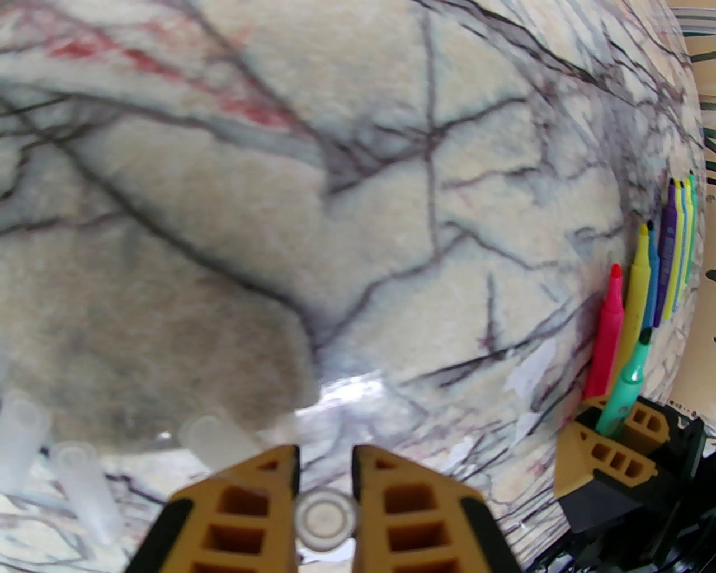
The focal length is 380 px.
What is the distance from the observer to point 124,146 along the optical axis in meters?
0.07

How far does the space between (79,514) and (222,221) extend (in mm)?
114

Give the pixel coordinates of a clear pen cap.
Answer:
[325, 516]

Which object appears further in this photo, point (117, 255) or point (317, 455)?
point (317, 455)

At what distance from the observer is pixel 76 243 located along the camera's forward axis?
72 millimetres

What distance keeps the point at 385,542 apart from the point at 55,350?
87mm

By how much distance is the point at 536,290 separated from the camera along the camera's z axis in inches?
5.17

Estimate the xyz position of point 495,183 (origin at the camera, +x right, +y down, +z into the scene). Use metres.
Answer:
(0.057, -0.030, 0.111)

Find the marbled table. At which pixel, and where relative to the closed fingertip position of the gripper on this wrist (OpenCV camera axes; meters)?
(392,168), offset (0.023, -0.074, 0.005)

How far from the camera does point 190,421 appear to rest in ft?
0.30

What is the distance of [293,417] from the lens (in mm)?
104

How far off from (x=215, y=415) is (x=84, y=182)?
2.73 inches

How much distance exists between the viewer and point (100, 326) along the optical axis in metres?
0.08

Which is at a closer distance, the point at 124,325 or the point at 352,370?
the point at 124,325

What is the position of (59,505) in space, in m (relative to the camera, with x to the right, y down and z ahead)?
(-0.092, 0.080, 0.081)

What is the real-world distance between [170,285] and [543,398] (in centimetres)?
17.4

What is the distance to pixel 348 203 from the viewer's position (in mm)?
95

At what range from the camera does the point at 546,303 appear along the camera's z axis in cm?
13.6

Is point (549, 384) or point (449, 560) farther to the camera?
point (549, 384)
